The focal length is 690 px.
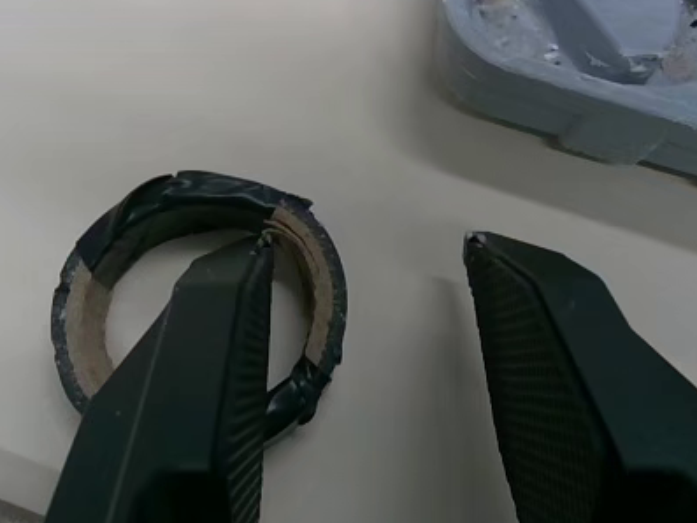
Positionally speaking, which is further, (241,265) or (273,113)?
(273,113)

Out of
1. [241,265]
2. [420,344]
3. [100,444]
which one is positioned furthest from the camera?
[420,344]

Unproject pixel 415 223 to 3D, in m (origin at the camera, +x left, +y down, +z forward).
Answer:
(-0.011, -0.006, 0.114)

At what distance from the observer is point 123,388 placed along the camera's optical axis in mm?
66

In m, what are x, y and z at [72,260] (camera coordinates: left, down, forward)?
(0.041, 0.000, 0.099)

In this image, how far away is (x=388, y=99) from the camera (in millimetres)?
121

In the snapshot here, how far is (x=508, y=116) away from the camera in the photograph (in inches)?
4.52

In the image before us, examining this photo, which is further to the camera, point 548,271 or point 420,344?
point 420,344

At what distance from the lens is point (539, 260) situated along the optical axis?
0.085m

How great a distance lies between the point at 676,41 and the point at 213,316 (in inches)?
3.78

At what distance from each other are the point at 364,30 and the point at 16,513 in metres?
0.097

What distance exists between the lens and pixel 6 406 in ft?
0.338

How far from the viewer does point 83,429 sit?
0.063 meters

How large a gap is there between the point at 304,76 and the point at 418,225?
0.115 feet

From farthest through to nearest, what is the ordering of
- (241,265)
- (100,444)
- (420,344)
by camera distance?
1. (420,344)
2. (241,265)
3. (100,444)

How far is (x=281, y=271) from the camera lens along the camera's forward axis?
110mm

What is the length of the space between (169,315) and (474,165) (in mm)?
64

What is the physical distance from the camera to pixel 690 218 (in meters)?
0.116

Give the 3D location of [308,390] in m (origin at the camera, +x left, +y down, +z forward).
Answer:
(0.006, 0.018, 0.096)

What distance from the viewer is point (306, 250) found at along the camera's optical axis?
0.098 m

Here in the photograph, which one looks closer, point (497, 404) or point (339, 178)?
point (497, 404)

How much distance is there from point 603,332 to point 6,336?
87mm

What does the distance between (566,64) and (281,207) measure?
5.7 centimetres
